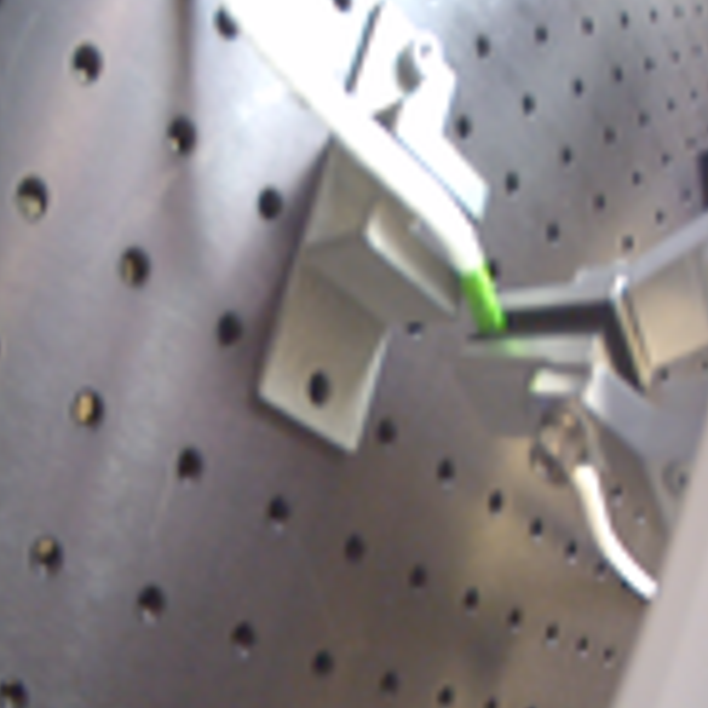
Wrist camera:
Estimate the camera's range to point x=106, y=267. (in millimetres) 118 millimetres
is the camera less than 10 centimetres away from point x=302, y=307 no
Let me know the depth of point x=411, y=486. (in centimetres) 16.7 centimetres
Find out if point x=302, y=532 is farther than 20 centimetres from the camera no
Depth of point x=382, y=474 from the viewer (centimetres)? 16.1 centimetres
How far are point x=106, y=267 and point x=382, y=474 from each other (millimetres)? 82 millimetres
